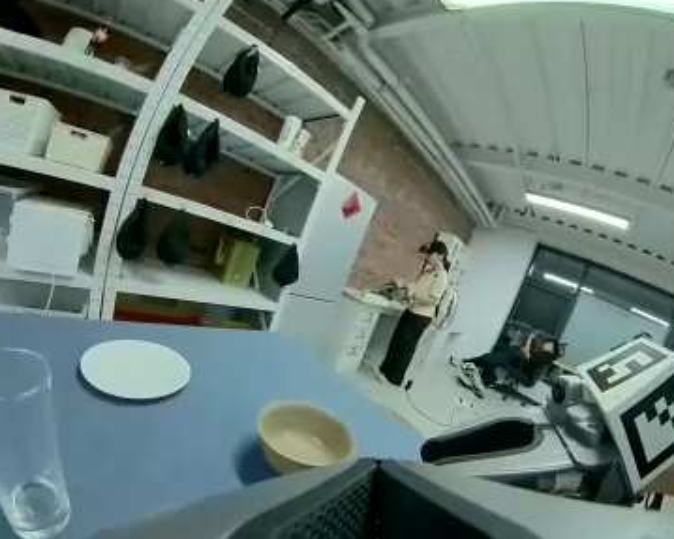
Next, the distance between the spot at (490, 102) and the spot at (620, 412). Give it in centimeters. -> Around 300 cm.
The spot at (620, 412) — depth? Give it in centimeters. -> Maybe 10 cm.
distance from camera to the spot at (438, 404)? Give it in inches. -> Approximately 100 in.
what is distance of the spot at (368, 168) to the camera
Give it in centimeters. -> I'd estimate 281 cm.
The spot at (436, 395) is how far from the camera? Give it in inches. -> That's 109 in.
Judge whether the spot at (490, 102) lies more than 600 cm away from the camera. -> no
